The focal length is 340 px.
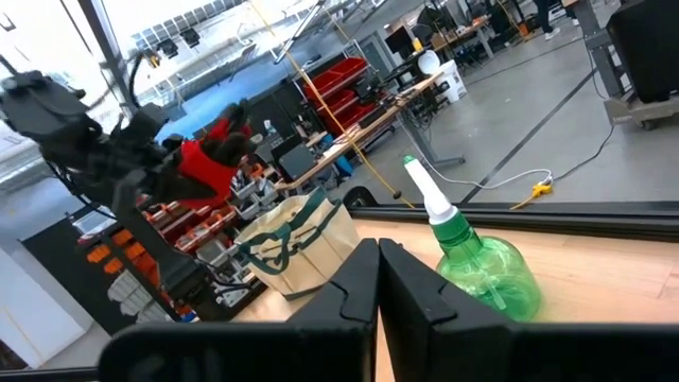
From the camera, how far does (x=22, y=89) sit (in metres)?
0.36

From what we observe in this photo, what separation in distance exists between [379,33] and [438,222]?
577.5 centimetres

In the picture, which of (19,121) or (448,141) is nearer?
(19,121)

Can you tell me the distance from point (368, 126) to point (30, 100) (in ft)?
8.15

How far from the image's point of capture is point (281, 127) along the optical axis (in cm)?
524.1

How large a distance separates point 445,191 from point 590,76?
1829 mm

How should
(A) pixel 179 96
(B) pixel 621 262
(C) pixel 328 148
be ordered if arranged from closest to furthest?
(B) pixel 621 262
(C) pixel 328 148
(A) pixel 179 96

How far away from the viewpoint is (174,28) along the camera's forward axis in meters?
4.05

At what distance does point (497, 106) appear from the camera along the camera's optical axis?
401.6 centimetres

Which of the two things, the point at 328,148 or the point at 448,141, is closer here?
the point at 328,148

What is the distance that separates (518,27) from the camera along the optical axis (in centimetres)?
567.3

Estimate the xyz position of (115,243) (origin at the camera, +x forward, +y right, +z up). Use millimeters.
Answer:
(2460, -1635, -356)

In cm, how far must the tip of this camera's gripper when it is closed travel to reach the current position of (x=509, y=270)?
24.4

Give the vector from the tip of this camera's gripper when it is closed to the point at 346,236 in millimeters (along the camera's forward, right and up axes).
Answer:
(461, -2, -51)

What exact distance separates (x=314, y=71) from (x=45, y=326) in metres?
5.01

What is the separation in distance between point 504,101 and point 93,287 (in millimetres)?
5245

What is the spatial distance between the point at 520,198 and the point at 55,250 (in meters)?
4.69

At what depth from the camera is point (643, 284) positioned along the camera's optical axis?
275 millimetres

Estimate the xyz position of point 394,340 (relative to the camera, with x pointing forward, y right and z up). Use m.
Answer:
(0.084, 0.013, -0.036)

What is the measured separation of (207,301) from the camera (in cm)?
70.6

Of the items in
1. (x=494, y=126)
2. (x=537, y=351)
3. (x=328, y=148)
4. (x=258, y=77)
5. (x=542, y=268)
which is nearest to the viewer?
(x=537, y=351)

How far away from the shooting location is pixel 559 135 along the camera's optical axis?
8.249ft

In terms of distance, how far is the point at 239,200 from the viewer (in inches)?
95.06

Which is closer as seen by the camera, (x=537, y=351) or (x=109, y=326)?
(x=537, y=351)

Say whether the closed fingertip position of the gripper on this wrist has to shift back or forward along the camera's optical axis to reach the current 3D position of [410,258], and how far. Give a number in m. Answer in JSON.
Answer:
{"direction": "back", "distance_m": 0.021}

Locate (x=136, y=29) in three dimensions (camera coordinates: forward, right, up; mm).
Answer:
(3725, -2248, 1809)

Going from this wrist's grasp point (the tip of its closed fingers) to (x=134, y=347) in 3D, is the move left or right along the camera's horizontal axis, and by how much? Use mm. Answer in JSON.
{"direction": "left", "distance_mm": 32}
